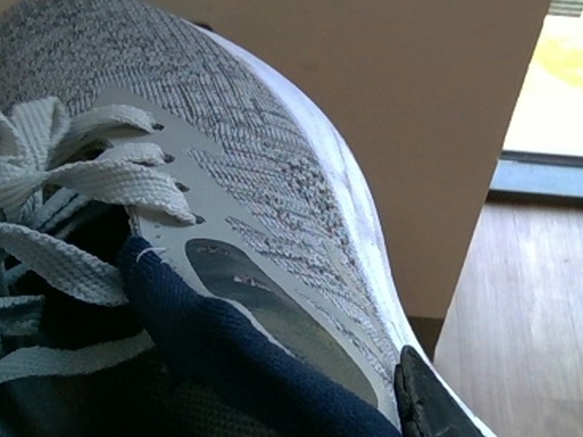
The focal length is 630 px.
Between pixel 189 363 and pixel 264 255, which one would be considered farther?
pixel 264 255

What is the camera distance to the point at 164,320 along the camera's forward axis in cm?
8.8

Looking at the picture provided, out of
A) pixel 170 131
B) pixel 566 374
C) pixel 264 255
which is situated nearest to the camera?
pixel 264 255

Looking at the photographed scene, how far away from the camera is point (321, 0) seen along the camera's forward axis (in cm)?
42.6

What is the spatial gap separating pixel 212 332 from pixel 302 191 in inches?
2.69

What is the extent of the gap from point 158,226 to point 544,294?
957 millimetres

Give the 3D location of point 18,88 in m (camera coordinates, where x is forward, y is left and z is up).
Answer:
(0.181, 0.076, 0.036)

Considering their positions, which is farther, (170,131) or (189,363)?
(170,131)

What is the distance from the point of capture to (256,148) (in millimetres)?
148

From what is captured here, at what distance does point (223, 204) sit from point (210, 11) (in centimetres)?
35.0

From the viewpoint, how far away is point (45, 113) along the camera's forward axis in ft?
0.49

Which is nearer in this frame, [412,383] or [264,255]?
[412,383]

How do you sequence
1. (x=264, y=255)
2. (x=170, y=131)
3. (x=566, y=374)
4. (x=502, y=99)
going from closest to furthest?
(x=264, y=255) < (x=170, y=131) < (x=502, y=99) < (x=566, y=374)

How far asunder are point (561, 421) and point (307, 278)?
2.806 ft

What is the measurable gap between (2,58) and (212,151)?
3.59 inches

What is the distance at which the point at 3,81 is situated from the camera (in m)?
0.19

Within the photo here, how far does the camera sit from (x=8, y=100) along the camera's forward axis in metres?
0.18

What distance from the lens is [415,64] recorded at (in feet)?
1.49

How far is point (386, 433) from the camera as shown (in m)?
0.07

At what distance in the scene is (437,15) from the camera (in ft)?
1.39

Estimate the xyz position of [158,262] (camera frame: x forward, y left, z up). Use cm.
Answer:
(9.7, 2.0, -0.7)

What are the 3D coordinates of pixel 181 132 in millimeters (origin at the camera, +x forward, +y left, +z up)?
(147, 25, 20)

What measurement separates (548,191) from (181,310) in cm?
111.2
